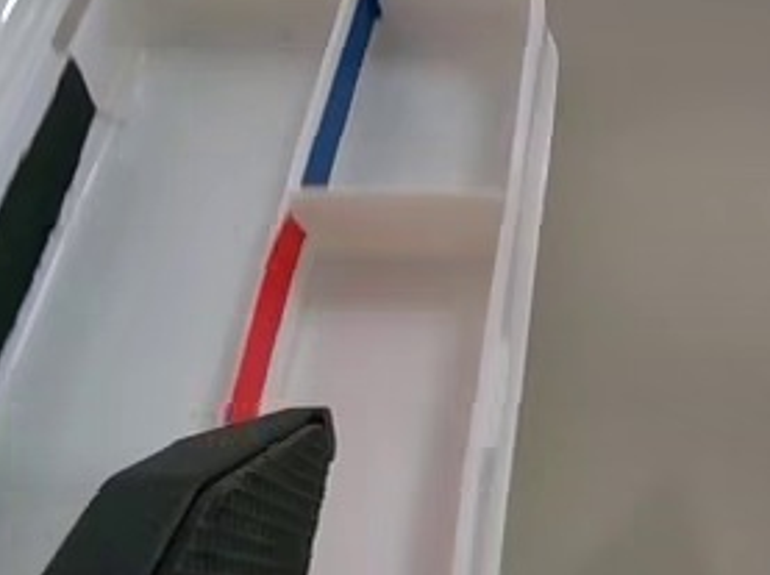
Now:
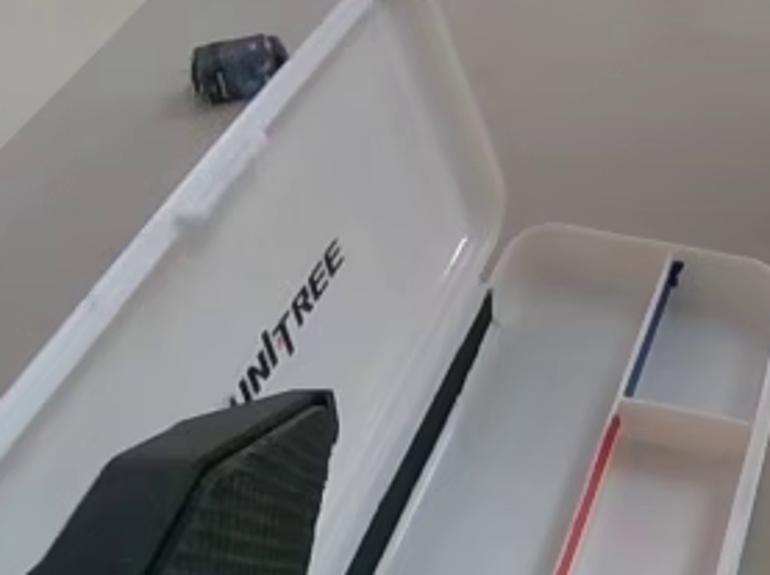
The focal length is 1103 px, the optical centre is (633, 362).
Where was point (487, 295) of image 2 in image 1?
[68, 68]
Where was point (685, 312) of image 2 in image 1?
[389, 52]
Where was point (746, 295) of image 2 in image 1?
[478, 11]
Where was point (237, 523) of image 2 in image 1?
on the gripper
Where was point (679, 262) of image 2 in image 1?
out of view
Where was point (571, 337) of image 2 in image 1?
[216, 115]
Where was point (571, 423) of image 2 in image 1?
[228, 244]
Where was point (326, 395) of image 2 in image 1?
on the gripper
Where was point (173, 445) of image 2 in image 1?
on the gripper
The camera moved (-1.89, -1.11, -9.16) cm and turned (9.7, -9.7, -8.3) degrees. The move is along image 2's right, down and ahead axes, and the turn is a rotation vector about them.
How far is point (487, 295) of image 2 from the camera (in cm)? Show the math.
Same point in image 1: (68, 68)
Lens distortion: small
With the camera's turn undone = (68, 68) rotated by (-9.7, 9.7, 8.3) degrees = (331, 216)
Shift in x = 331 − 487 = -156 px
Pixels from centre = 331 − 633 = -302 px
Depth = (focal length × move right − pixels from centre × move ahead) ÷ shift = (1103 × (-1.89) − (-302) × (-9.16)) ÷ (-156) = (-2084.67 − 2766.32) ÷ (-156) = -4850.99 ÷ (-156) = 31.1 cm
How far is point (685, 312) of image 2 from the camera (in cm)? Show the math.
Same point in image 1: (389, 52)
Lens distortion: small
With the camera's turn undone = (389, 52) rotated by (-9.7, 9.7, 8.3) degrees = (616, 233)
Shift in y = 233 − 312 = -79 px
Pixels from centre = 233 − 362 = -129 px
Depth = (focal length × move down − pixels from centre × move ahead) ÷ shift = (1103 × (-1.11) − (-129) × (-9.16)) ÷ (-79) = (-1224.33 − 1181.64) ÷ (-79) = -2405.97 ÷ (-79) = 30.5 cm
